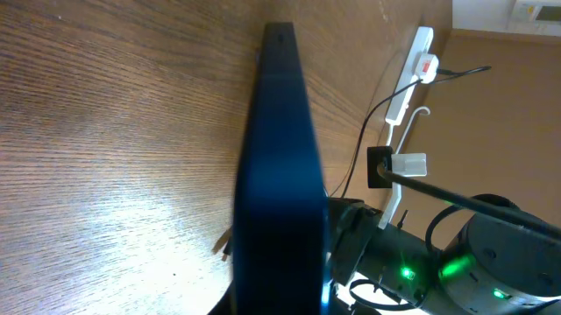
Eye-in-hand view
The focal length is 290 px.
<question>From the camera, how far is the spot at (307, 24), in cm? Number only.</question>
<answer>26.9</answer>
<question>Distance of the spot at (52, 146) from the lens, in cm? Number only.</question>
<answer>13.7</answer>
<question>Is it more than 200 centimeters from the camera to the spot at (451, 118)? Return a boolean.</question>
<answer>false</answer>
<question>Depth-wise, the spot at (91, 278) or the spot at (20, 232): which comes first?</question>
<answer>spot at (20, 232)</answer>
